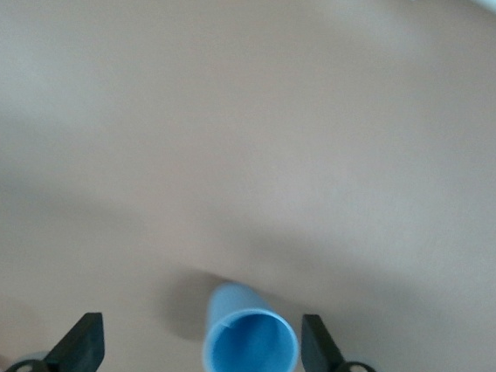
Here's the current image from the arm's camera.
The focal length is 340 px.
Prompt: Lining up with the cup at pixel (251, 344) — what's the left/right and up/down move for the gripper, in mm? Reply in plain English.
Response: To center the cup at pixel (251, 344) on the tool axis, the gripper moves 39 mm to the right and 102 mm down.

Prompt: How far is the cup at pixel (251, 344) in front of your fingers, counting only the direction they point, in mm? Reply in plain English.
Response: Moving straight along its axis, the tool tip reaches the level of the cup at pixel (251, 344) after 187 mm.

